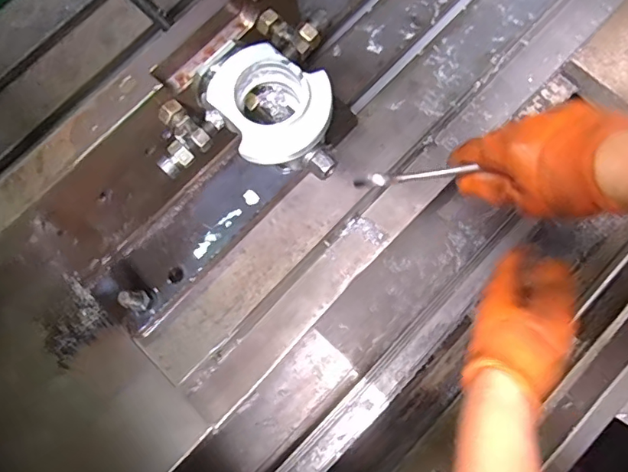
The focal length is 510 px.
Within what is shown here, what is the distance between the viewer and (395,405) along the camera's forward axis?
1.11m

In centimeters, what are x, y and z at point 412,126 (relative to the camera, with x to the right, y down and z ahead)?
(13.8, -15.3, 71.3)

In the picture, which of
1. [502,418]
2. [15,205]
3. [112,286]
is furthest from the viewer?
[112,286]

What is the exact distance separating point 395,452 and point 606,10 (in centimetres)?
93.5

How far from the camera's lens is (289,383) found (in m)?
0.94

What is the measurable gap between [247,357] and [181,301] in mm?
125

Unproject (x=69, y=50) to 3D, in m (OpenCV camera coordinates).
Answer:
(-0.351, -0.265, 0.729)

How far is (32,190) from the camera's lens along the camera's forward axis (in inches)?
17.61

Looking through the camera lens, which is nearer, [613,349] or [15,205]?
[15,205]

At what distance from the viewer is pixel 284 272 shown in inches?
26.49

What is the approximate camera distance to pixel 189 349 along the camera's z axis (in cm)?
67.6

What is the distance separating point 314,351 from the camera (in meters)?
0.94

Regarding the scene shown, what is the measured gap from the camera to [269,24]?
1.682 ft

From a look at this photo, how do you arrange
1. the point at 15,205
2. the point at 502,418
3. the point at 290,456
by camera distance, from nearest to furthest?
the point at 502,418 < the point at 15,205 < the point at 290,456

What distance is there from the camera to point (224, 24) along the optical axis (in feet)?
1.67

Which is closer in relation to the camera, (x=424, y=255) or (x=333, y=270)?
(x=333, y=270)

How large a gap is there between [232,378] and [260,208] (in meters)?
0.24

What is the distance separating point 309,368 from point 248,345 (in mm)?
266

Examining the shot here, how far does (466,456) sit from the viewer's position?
15.05 inches

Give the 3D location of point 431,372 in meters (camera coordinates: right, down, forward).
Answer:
(0.256, 0.296, 1.108)

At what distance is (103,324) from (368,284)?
47.2 centimetres

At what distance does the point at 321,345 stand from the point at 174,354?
0.34 m

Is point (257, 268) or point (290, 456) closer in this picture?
point (257, 268)
